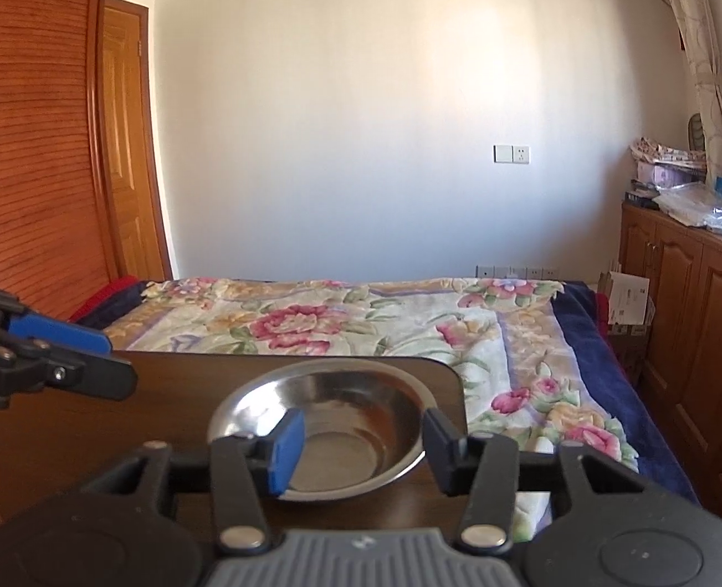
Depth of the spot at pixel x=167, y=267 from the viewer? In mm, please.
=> That's 2244 mm.
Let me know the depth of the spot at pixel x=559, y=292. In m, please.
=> The camera is 1.091 m from the spot at pixel x=559, y=292.
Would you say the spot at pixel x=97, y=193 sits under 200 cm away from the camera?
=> yep
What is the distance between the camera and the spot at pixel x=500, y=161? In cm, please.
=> 177.5 cm.
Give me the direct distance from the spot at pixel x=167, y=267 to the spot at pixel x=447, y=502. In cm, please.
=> 238.7 cm or so.
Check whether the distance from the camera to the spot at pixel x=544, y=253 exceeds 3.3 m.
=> nope
